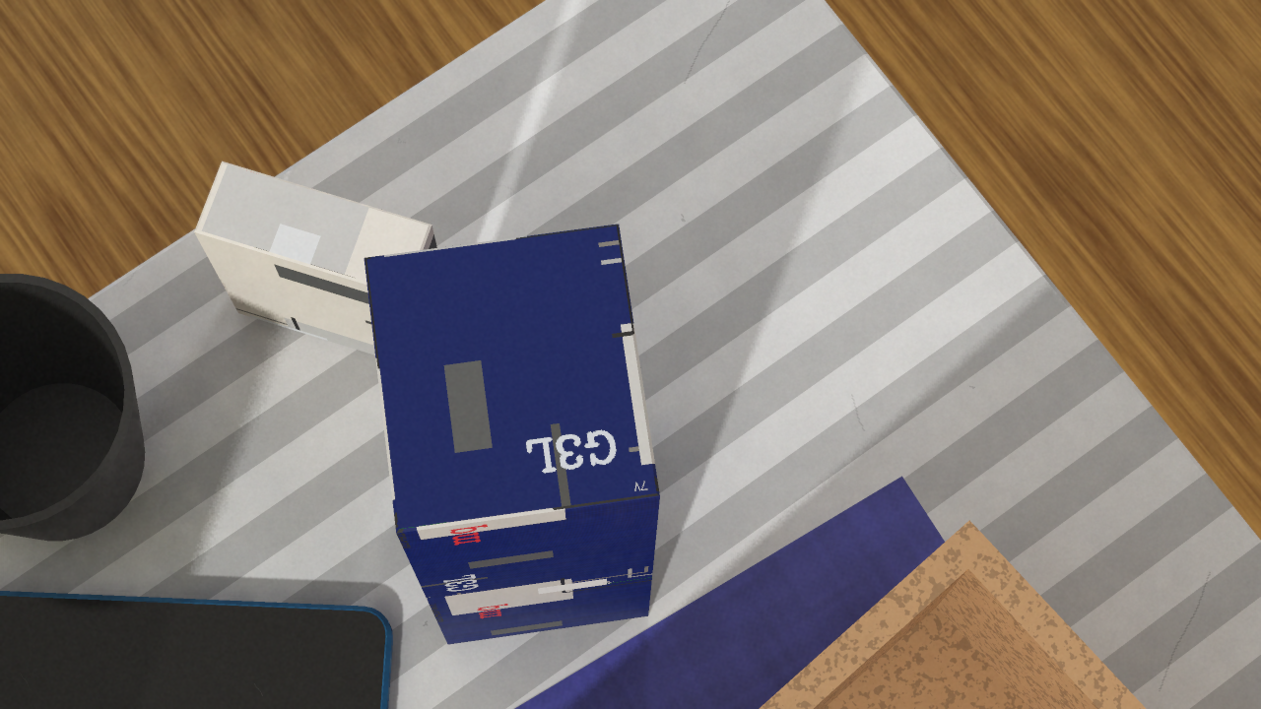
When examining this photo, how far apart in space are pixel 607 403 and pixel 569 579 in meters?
0.106

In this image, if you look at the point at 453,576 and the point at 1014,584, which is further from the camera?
the point at 1014,584

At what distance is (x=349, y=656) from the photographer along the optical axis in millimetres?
757

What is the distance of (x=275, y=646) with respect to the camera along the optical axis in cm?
75.8

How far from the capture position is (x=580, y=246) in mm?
603

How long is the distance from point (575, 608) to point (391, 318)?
17.0 cm

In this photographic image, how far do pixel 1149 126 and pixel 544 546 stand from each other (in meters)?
1.173

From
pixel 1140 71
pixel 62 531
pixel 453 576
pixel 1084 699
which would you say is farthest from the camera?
pixel 1140 71

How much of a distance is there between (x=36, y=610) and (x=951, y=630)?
0.311 metres

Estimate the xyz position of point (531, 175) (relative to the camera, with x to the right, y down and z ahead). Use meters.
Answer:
(-0.036, -0.065, 0.814)

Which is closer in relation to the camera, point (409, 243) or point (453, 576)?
point (453, 576)

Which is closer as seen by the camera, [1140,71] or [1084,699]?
[1084,699]

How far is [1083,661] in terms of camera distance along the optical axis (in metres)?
0.692

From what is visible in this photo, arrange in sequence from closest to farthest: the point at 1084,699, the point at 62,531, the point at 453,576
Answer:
1. the point at 453,576
2. the point at 1084,699
3. the point at 62,531

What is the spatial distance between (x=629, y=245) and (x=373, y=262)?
217 mm

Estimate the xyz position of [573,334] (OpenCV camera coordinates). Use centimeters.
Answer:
(-1.5, -0.5, 59.6)

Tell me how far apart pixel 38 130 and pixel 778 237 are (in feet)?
3.353

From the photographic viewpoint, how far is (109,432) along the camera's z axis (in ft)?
2.567

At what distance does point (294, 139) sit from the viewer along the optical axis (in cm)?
169.1

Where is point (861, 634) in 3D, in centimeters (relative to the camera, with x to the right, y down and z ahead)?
(7.1, 8.7, 69.3)

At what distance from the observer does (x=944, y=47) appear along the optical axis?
1.716 meters

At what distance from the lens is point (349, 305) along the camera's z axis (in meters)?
0.740

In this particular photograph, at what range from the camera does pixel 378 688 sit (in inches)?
29.69
